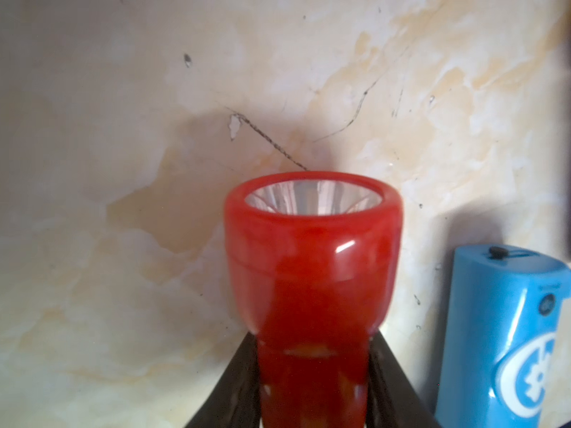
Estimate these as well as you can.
Checking: how far is the surface at (460, 360) from the surface at (25, 37)?
A: 320 millimeters
B: 172 millimeters
-> B
What depth would a depth sensor at the camera report for the surface at (460, 360)?
A: 434 millimeters
B: 156 millimeters
C: 260 millimeters
D: 93 millimeters
-> D
What depth would a depth sensor at the camera report for the surface at (26, 377)?
A: 55 millimeters
B: 94 millimeters
-> B
The surface at (539, 403) is how far from the camera?
A: 84 millimeters
B: 153 millimeters
-> A
Distance of the surface at (25, 37) from the lens?
A: 98 millimeters
B: 67 millimeters
-> B
Is the surface at (197, 62) less than 36 millimeters out from the lens?
A: No
B: Yes
-> A
Can you tell how far the surface at (179, 206) is from the camera?
A: 83 millimeters
B: 58 millimeters
-> A
Is the gap between the camera and the surface at (131, 160) smaller than 140 millimeters?
A: Yes
B: No
-> A
